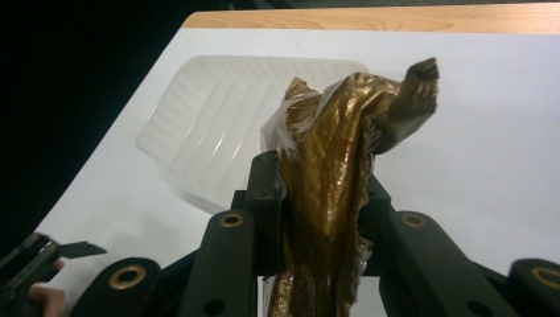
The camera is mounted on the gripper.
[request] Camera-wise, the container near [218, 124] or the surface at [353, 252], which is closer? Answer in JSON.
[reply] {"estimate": "surface at [353, 252]"}
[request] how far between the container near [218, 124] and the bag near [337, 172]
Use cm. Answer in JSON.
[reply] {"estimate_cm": 27.6}
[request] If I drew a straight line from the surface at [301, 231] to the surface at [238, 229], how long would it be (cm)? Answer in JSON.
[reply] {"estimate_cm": 1.7}
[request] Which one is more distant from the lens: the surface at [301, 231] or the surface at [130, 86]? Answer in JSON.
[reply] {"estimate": "surface at [130, 86]"}
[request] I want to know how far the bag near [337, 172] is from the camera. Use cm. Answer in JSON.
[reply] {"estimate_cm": 7.1}
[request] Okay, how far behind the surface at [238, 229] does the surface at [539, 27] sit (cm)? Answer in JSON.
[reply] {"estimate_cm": 21.6}
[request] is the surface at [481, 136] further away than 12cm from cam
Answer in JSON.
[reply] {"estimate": true}
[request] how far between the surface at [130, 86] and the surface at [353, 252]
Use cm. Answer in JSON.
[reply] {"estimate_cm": 64.2}
